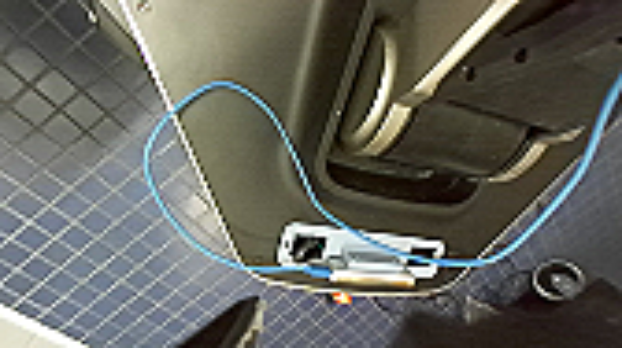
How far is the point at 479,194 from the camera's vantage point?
1.307 feet

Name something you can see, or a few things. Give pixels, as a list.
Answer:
- blue cable (175, 112)

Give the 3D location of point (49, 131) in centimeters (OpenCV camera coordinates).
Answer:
(-45.1, -9.2, 58.1)

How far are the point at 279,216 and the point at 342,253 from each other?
90 mm

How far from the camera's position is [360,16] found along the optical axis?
0.937 feet

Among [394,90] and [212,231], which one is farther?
[212,231]

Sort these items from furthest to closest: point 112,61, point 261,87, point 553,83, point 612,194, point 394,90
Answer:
point 612,194, point 112,61, point 261,87, point 394,90, point 553,83

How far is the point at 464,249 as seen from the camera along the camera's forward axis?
0.459m

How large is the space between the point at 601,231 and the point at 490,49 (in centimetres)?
128.1

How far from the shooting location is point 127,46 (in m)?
0.335

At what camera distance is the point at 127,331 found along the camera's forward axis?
0.793 meters

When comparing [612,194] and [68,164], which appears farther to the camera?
[612,194]

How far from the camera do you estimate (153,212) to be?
0.689 m

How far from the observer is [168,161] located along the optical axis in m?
0.653

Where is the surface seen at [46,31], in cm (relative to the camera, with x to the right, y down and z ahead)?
(-41.0, -24.0, 52.0)

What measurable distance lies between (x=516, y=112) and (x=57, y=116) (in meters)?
0.678

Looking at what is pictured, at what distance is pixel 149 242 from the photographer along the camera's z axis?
2.344ft

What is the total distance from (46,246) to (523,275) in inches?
52.93
